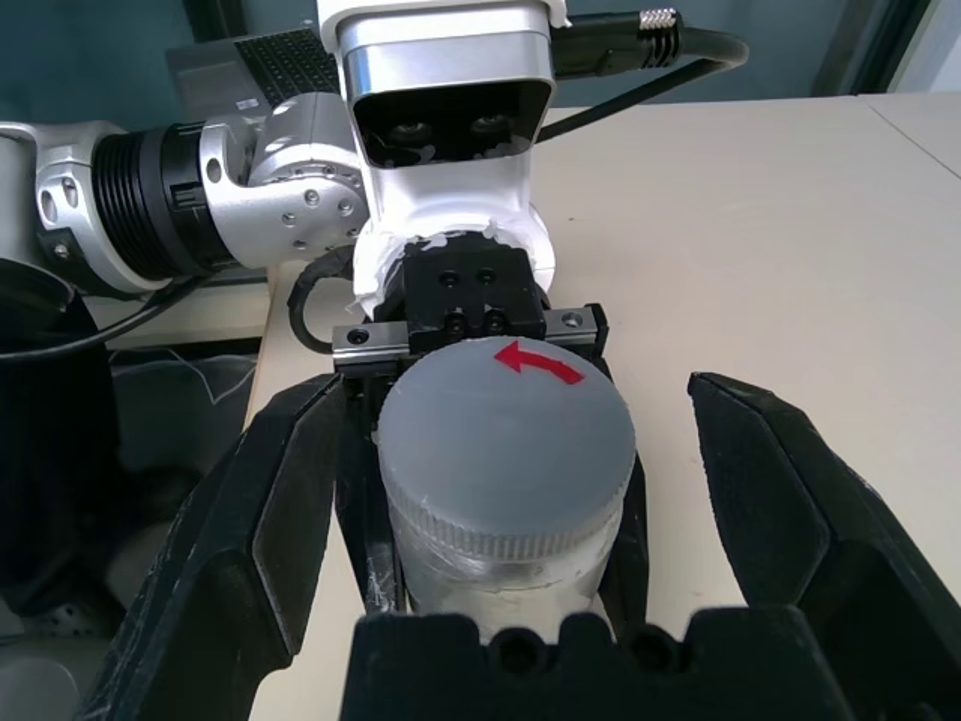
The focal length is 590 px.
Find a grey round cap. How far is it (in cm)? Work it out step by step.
Location: (508, 434)
Endpoints: (379, 449), (634, 449)
Apparent size = 634 − 379 = 255 px
Actual size ≈ 5.1 cm
Depth = focal length × actual size / apparent size = 590 × 5.1 / 255 = 11.8 cm
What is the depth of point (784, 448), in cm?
9.1
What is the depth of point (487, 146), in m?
0.17
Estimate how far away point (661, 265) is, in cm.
44.0
